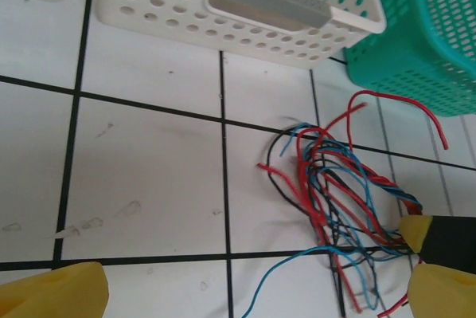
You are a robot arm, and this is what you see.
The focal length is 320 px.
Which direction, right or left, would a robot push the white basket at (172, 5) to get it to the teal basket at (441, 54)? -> right
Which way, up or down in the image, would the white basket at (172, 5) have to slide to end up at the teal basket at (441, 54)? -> down
